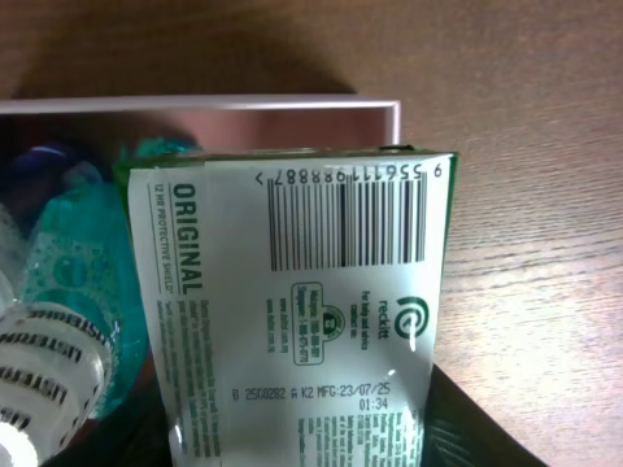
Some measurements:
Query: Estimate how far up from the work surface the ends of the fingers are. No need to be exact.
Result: 159 mm
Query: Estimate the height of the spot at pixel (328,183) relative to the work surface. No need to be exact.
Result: 176 mm
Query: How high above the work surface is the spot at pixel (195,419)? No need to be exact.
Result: 180 mm
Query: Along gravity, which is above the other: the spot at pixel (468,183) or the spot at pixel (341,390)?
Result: the spot at pixel (341,390)
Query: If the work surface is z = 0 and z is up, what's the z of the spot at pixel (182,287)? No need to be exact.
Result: 178 mm
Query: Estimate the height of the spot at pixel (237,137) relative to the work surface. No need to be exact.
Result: 0 mm
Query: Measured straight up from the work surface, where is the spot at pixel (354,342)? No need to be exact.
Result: 178 mm
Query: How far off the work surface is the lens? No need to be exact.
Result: 237 mm
